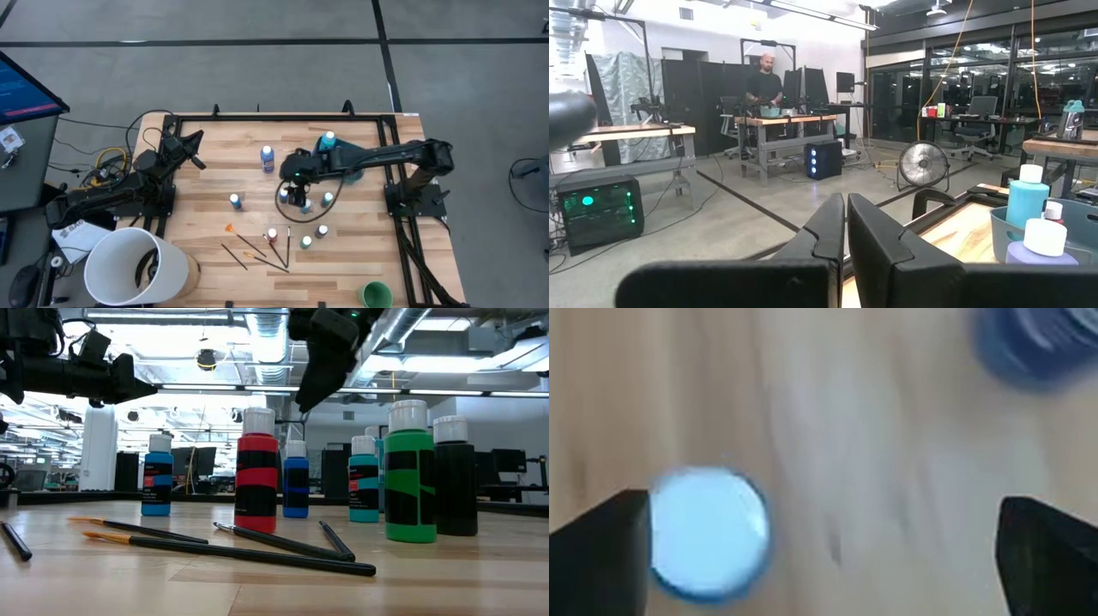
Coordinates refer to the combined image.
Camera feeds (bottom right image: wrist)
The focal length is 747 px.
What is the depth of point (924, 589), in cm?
25.7
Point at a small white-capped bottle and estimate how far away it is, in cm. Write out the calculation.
Position in the image: (708, 532)
Edge pixels: (708, 467), (712, 599)
Apparent size = sqrt((712 - 708)^2 + (599 - 467)^2) = 132 px
Physical size ≈ 2.8 cm
Distance from the camera = focal length * physical size / apparent size = 747 * 2.8 / 132 = 15.8 cm
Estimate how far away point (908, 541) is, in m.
0.260
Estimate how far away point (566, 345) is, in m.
0.266
